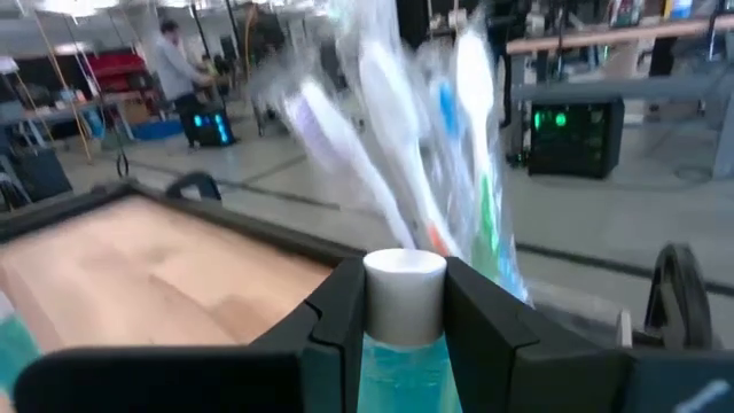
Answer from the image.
pixel (420, 374) depth value (centimetres)	10.0
pixel (154, 98) minus pixel (611, 216) depth (centimetres)	330.3
range pixel (274, 265) to pixel (633, 279) (centimetres)	162.6
